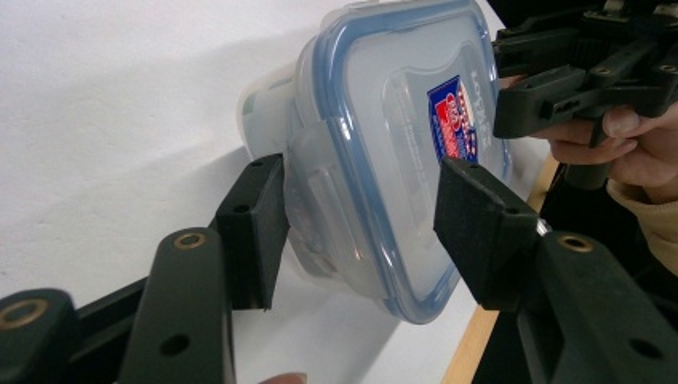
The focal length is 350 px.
Between point column 271, row 69 and point column 371, row 277, the one lying at greater depth is point column 271, row 69.
The estimated depth of point column 66, row 88 from the camera is 11 cm.
Depth comparison of point column 219, row 68 and point column 462, row 183: the farther is point column 219, row 68.
Point column 151, row 85 sits 13 cm from the camera.
